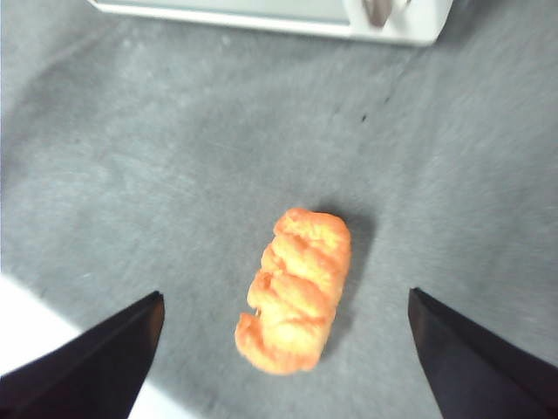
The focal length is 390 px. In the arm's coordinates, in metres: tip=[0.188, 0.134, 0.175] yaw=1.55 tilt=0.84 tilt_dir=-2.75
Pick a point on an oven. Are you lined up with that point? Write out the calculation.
Oven: at (349, 13)
Spot straight below the gripper: (382, 335)
Offset right in the image ≈ 0.004 m
Offset up in the image ≈ 0.215 m
Image right, in the arm's axes = (cos(yaw), sin(yaw)) = (cos(1.55), sin(1.55)) = (0.021, 1.000)
Image up, in the arm's axes = (-sin(yaw), cos(yaw)) = (-1.000, 0.021)
Move = offset right · image right + offset up · image up = 0.004 · (0.021, 1.000) + 0.215 · (-1.000, 0.021) = (-0.215, 0.009) m
New position = tip + move = (0.188, 0.134) + (-0.215, 0.009) = (-0.027, 0.143) m
Distance to move = √((-0.215)² + 0.009²) = 0.215 m
Lined up (within 0.02 m)? 0.215 ≥ 0.02, so no
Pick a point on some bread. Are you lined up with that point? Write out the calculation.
Bread: at (296, 291)
Spot straight below the gripper: (382, 335)
Offset right in the image ≈ -0.045 m
Offset up in the image ≈ 0.024 m
Image right, in the arm's axes = (cos(yaw), sin(yaw)) = (cos(1.55), sin(1.55)) = (0.021, 1.000)
Image up, in the arm's axes = (-sin(yaw), cos(yaw)) = (-1.000, 0.021)
Move = offset right · image right + offset up · image up = -0.045 · (0.021, 1.000) + 0.024 · (-1.000, 0.021) = (-0.025, -0.044) m
New position = tip + move = (0.188, 0.134) + (-0.025, -0.044) = (0.163, 0.090) m
Distance to move = √((-0.025)² + (-0.044)²) = 0.051 m
Lined up (within 0.02 m)? 0.051 ≥ 0.02, so no
